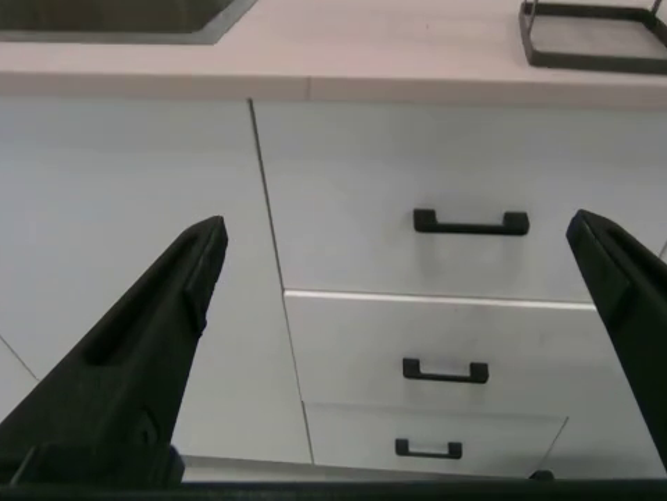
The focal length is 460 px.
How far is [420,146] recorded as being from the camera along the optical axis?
0.36 meters

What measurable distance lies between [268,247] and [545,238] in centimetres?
26.2

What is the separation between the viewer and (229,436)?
2.247ft

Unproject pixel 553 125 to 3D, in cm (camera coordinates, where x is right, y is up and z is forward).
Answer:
(17.0, 9.6, 34.1)

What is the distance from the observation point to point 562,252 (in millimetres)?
418

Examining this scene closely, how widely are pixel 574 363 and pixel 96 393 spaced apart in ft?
1.82

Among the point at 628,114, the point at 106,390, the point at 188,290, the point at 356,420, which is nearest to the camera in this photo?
the point at 106,390

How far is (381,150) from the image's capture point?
371 mm

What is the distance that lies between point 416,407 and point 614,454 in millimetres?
329

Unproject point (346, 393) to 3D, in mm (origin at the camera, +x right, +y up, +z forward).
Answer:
(17, -184, 586)

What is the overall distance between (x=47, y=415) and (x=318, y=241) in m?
0.37

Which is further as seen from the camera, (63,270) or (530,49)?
(63,270)

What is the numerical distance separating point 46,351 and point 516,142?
0.60 m

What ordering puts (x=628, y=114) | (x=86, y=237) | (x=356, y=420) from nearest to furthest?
(x=628, y=114) < (x=86, y=237) < (x=356, y=420)

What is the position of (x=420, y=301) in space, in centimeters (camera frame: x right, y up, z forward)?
(9.0, -5.3, 47.0)

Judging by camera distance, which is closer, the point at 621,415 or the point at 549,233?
the point at 549,233

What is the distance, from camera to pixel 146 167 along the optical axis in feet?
1.33

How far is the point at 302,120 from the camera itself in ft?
1.18

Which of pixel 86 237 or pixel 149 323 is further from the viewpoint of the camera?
pixel 86 237

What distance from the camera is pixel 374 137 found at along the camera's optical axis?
36.4 cm

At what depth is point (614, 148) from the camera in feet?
1.14

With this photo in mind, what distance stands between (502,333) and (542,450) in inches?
11.17

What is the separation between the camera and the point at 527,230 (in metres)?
0.39
